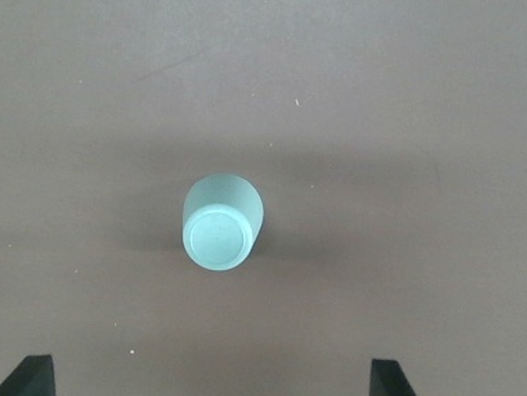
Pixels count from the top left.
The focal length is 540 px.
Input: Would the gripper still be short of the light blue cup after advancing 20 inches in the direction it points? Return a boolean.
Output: False
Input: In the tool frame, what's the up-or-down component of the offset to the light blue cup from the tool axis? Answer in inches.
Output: up by 0.2
